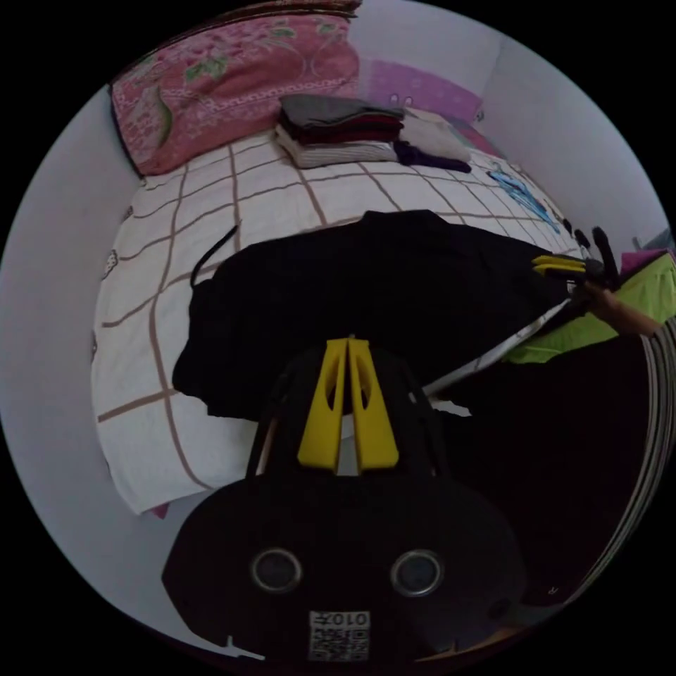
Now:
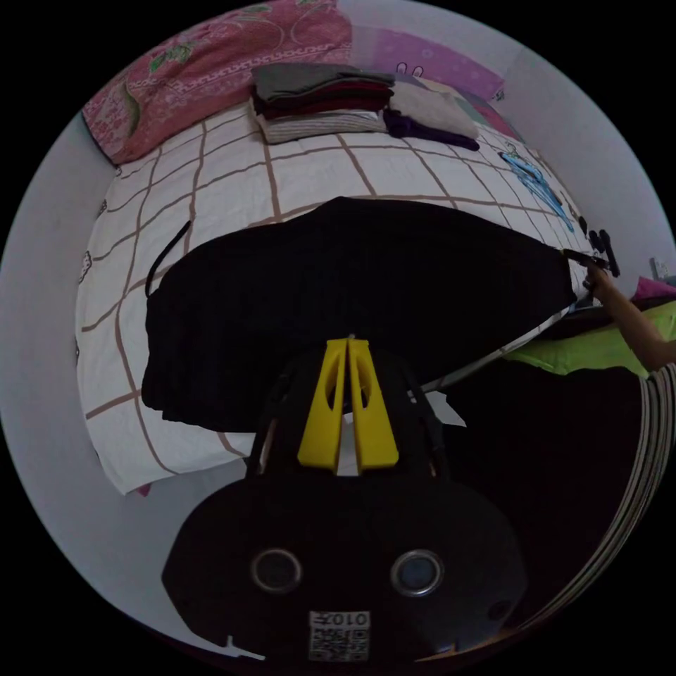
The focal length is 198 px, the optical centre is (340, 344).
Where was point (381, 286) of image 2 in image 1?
[423, 280]
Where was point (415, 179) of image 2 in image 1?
[428, 199]
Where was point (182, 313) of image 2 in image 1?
[241, 300]
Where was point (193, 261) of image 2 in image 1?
[246, 257]
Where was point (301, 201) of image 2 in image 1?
[343, 214]
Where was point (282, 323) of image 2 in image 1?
[346, 309]
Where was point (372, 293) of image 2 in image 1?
[417, 285]
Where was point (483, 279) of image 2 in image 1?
[495, 275]
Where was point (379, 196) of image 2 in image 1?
[404, 210]
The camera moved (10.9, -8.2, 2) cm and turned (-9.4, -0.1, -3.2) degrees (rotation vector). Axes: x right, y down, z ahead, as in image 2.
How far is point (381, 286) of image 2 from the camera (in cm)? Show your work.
Match in image 1: (423, 280)
Lens distortion: too large to triangulate
Depth by eye ≈ 32.4 cm
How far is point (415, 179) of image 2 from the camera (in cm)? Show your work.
Match in image 1: (428, 199)
Lens distortion: too large to triangulate
Depth by eye ≈ 37.8 cm
